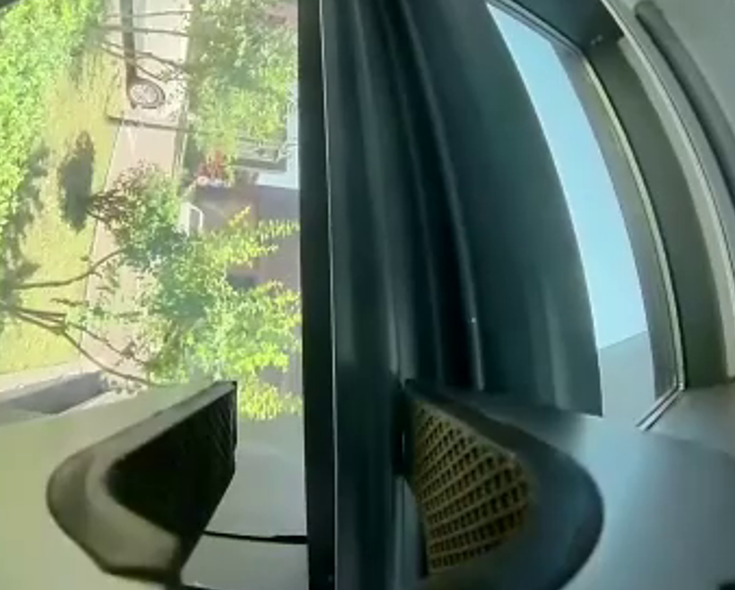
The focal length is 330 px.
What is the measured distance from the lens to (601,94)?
61.3 cm

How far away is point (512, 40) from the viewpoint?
482 mm

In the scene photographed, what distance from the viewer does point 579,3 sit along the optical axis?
46.0 cm

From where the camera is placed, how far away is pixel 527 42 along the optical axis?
506 mm

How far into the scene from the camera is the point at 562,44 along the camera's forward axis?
571mm
